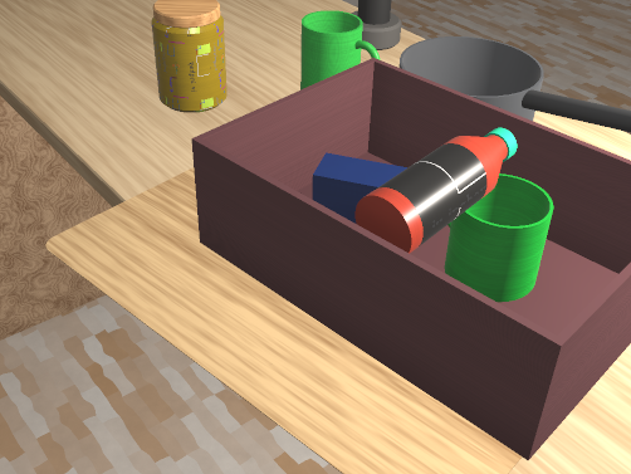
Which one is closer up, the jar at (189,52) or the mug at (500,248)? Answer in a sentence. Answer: It's the mug.
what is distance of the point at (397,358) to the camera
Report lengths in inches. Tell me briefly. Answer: Around 25.5 in.
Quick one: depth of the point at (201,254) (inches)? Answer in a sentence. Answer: The depth is 30.6 in.
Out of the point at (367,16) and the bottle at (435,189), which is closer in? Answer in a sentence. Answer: I'd say the bottle at (435,189).
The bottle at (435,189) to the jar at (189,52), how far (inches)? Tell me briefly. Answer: 17.8 in or so.
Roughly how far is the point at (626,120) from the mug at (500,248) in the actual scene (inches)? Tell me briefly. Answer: Looks like 8.7 in.
